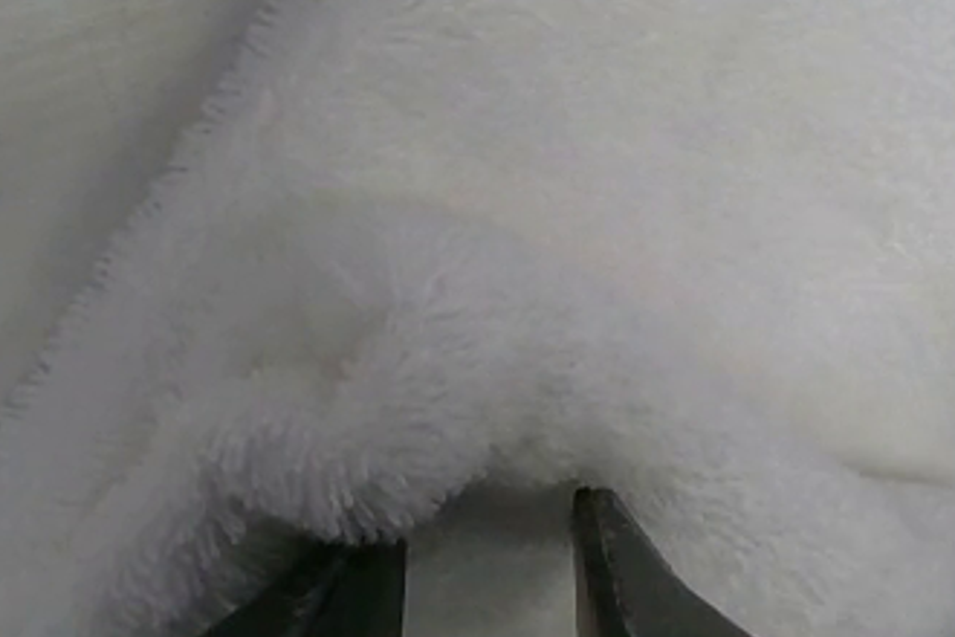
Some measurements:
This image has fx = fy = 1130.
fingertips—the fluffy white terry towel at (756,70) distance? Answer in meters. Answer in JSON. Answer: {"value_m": 0.068}
